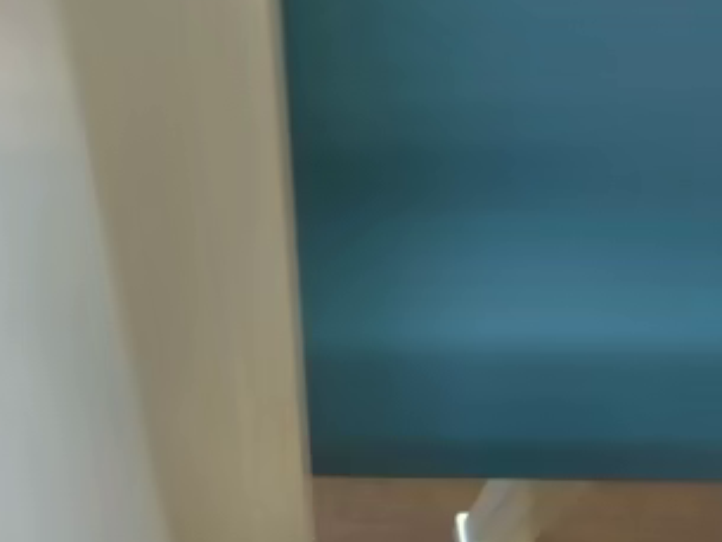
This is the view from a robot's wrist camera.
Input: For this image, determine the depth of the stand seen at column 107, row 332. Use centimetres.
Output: Roughly 5.1 centimetres.
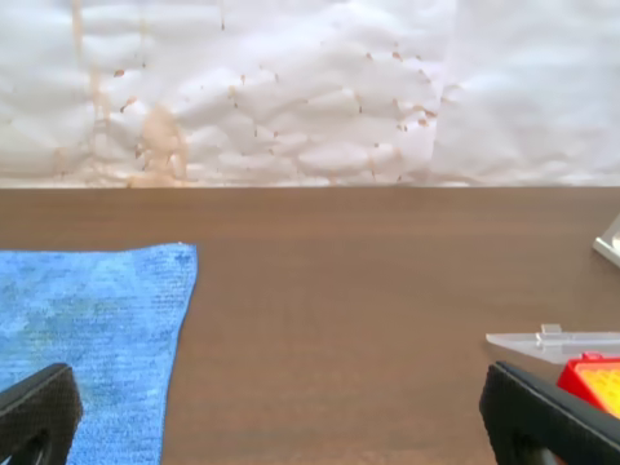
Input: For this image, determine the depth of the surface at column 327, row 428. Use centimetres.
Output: Roughly 28.0 centimetres.
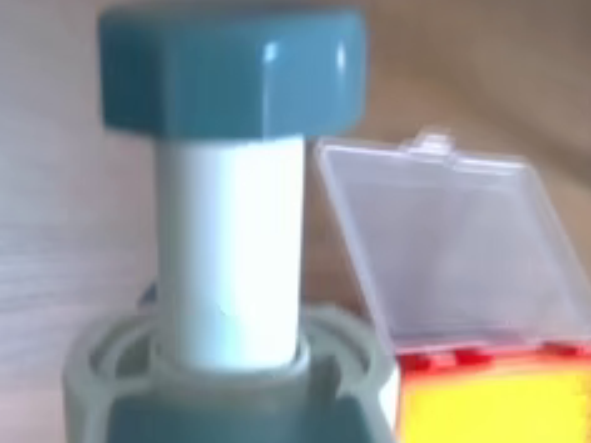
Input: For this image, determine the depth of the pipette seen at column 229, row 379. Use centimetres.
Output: Roughly 8.0 centimetres.
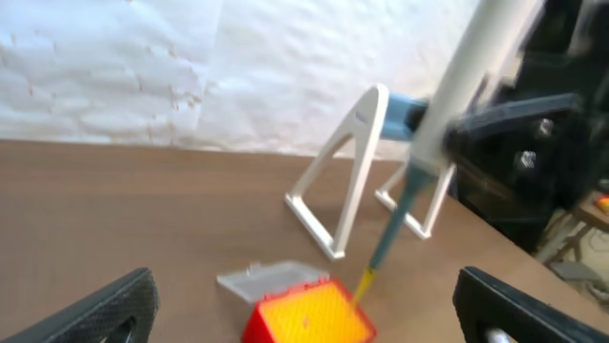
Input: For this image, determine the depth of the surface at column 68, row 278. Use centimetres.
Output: Roughly 32.7 centimetres.
